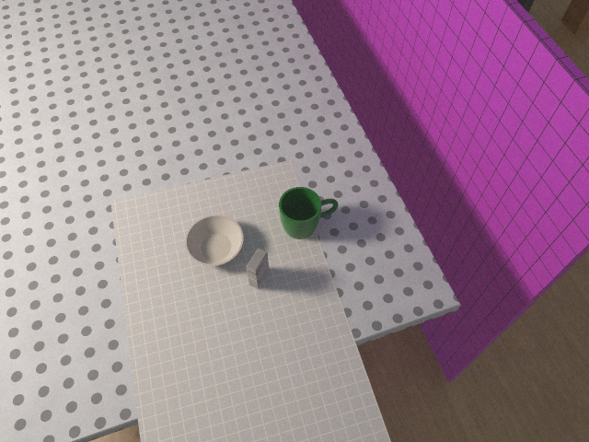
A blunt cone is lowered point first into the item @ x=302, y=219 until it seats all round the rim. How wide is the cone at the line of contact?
70 millimetres.
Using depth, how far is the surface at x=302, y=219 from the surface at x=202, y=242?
196 millimetres.
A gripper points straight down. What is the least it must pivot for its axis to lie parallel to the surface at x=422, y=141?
0 deg.
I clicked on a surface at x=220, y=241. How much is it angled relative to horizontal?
0 deg.
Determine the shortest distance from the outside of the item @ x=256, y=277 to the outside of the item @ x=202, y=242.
41 millimetres.
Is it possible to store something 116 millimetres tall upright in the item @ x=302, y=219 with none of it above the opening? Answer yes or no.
No.
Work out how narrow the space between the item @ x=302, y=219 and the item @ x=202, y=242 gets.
75 millimetres.
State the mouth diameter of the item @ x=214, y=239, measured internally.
101 millimetres.
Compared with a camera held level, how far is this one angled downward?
59 deg.
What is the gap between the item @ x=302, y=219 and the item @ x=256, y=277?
75 millimetres.
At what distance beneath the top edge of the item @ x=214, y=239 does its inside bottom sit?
28 millimetres.
